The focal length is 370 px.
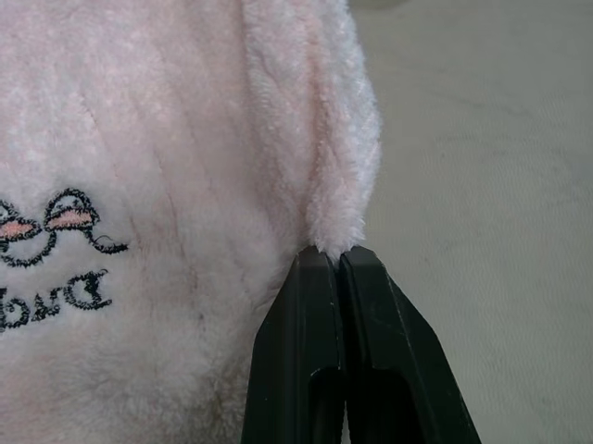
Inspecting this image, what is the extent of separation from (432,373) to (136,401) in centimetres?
6.5

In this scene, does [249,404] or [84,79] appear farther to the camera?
[84,79]

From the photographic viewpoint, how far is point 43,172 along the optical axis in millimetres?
100

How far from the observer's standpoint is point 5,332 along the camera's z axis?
89mm

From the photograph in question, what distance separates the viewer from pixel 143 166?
10.1 centimetres

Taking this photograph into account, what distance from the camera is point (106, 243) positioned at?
97 mm

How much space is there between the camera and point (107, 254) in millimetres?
97

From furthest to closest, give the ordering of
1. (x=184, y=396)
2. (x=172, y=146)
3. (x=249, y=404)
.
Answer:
(x=172, y=146) > (x=184, y=396) > (x=249, y=404)

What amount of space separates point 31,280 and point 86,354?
0.026m

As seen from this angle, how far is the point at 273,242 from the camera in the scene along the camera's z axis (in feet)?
0.318

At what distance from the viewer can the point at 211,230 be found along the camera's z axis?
9.8 centimetres

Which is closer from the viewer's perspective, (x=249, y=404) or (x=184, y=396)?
(x=249, y=404)

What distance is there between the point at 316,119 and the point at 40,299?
84 millimetres

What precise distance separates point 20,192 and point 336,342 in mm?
94

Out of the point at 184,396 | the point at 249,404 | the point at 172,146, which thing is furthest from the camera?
the point at 172,146

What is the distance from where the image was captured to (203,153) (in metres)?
0.102

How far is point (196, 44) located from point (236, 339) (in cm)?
8.4

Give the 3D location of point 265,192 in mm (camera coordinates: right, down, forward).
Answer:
(-9, -8, 99)

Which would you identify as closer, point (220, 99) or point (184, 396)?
point (184, 396)

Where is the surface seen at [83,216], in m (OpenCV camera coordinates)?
(-0.058, -0.002, 0.099)

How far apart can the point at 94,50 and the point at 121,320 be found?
77mm

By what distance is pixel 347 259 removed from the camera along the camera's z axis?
82mm

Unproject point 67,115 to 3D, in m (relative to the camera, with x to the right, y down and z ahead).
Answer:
(-0.065, -0.031, 0.103)
